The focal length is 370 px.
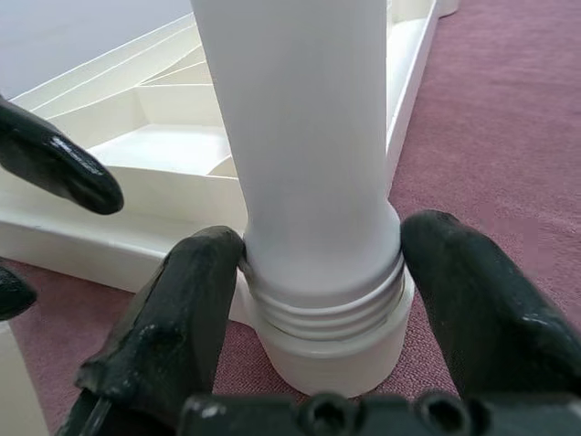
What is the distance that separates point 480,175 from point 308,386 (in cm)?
14.3

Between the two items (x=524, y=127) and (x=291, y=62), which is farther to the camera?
(x=524, y=127)

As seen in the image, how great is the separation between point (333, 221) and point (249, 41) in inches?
1.65

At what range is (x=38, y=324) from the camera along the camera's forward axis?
16.5 centimetres

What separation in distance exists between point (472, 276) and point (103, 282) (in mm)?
160

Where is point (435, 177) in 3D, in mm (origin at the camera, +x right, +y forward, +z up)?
(77, 196, 22)

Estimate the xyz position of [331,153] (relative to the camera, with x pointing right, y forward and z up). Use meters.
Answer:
(0.008, 0.076, 0.014)

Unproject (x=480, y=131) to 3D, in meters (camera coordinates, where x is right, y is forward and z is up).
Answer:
(0.117, 0.226, 0.054)

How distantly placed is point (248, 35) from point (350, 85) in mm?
21

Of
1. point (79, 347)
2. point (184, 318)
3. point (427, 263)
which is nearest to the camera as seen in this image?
point (184, 318)

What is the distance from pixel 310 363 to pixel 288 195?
0.05 m

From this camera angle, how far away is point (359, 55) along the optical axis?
0.07 metres

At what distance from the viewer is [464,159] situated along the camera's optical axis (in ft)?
0.67

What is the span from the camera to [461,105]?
0.26 meters

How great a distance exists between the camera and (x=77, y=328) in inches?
6.25

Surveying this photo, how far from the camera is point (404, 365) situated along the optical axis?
122mm

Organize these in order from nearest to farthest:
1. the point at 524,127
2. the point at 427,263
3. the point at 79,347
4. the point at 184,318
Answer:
the point at 184,318
the point at 427,263
the point at 79,347
the point at 524,127

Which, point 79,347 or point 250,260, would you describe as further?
point 79,347

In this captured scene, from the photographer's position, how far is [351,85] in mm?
71

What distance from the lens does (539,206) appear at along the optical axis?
0.17 meters

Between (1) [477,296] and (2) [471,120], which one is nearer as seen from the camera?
(1) [477,296]

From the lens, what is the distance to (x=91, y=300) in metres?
0.17

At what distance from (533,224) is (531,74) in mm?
184
